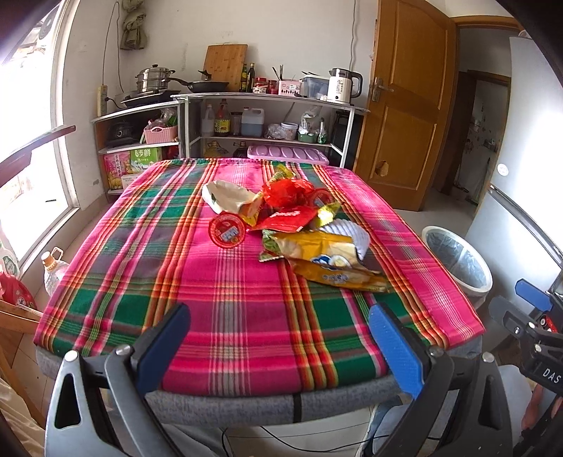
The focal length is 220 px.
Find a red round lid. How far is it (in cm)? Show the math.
Position in the image: (227, 229)
Edges: (212, 241), (242, 220)
Size in pixels = √((242 − 212)² + (241 − 220)²) = 37 px
Physical size ≈ 4.6 cm
Depth = focal length × physical size / size in pixels = 220 × 4.6 / 37 = 27.4 cm
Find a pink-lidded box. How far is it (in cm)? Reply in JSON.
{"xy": [296, 154], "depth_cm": 137.1}
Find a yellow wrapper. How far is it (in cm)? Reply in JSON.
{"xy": [323, 257], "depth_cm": 20.0}
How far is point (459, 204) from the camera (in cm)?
219.6
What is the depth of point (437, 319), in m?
0.20
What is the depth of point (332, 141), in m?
1.51
